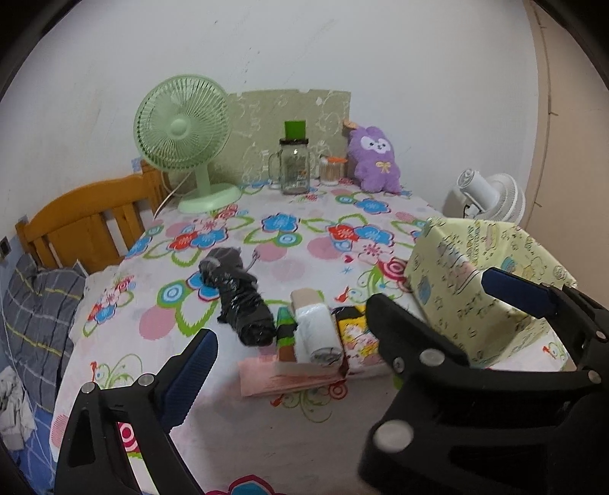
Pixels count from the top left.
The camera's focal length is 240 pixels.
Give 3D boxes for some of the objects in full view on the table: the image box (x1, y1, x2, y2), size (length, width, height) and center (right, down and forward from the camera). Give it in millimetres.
1. black plastic wrapped object: [199, 248, 277, 346], [147, 57, 41], [-79, 51, 256] mm

